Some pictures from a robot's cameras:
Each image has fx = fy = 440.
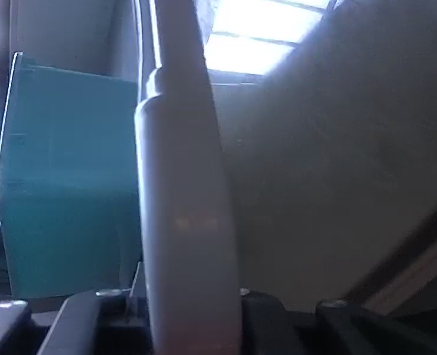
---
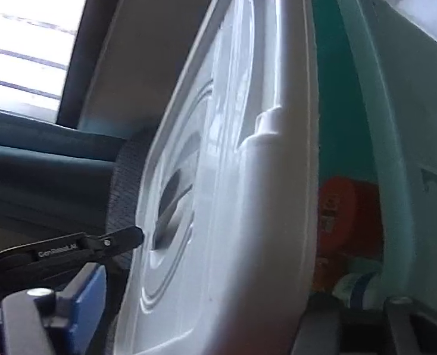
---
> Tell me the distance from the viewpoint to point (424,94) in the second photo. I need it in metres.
0.182 metres
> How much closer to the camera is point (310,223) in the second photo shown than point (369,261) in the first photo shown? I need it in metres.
0.074 metres
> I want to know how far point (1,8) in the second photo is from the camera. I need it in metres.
0.953 metres
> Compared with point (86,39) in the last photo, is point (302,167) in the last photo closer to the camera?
yep
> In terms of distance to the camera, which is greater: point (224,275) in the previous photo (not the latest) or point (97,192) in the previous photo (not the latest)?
point (97,192) in the previous photo (not the latest)
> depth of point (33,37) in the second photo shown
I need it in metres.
1.047 metres
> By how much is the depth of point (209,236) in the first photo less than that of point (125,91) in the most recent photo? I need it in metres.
0.933 metres
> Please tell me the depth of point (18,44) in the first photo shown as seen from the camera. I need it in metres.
0.917 metres
